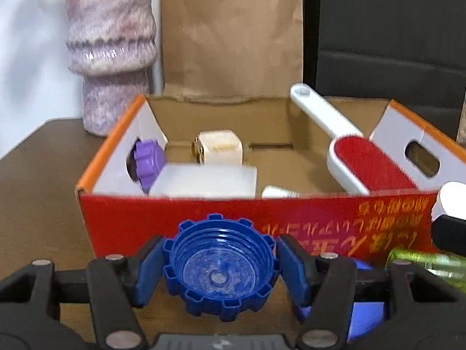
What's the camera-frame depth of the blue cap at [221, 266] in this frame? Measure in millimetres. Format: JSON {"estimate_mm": 144}
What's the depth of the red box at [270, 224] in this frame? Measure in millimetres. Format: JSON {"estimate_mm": 209}
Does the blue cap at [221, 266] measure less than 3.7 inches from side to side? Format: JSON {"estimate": true}
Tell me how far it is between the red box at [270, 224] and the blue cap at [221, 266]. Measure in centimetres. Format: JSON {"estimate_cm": 7.2}
